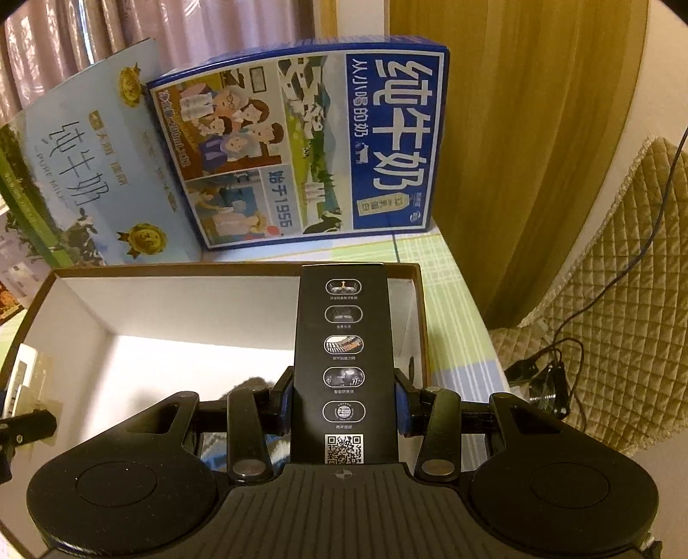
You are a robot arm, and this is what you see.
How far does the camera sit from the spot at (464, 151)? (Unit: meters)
Its depth is about 0.410 meters.
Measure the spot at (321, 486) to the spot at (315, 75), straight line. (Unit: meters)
I get 0.288 meters.
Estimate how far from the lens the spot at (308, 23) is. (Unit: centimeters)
78.2 centimeters or so.
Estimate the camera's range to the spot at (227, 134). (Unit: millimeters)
I'd estimate 264 millimeters.
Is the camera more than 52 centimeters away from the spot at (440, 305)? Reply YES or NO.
NO
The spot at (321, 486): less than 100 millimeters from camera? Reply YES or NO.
YES
